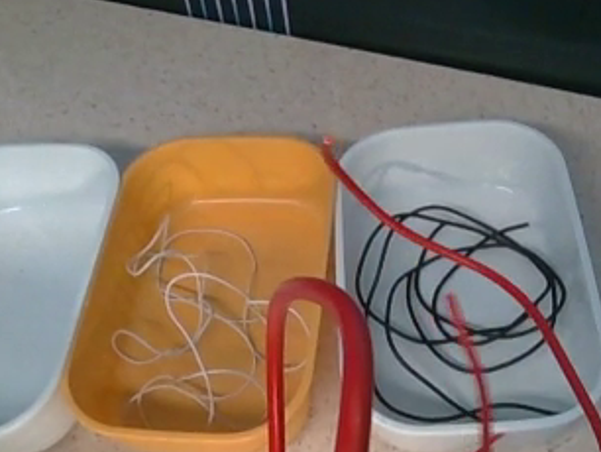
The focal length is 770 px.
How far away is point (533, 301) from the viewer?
0.54 meters

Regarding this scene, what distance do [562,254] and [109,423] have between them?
332 millimetres

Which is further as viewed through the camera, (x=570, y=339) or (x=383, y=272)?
(x=383, y=272)

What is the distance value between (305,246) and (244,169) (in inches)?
3.06

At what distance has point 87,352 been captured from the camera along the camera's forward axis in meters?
0.51

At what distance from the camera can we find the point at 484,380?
508 millimetres

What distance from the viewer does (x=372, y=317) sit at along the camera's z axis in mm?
539

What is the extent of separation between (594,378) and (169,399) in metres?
0.28

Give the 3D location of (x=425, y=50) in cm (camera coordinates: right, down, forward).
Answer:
(11.4, -15.9, 71.4)

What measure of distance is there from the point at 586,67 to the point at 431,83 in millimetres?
133

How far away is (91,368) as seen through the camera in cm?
51.4

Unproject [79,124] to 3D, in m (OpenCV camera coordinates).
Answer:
(-0.202, -0.092, 0.723)

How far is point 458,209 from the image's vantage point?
0.60m

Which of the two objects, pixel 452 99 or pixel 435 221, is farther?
pixel 452 99

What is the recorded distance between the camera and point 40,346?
575mm

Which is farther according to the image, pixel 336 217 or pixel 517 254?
pixel 517 254

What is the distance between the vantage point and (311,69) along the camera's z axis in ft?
2.39

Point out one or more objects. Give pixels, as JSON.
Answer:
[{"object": "white cable", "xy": [197, 329]}, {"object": "black cable", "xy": [435, 305]}]
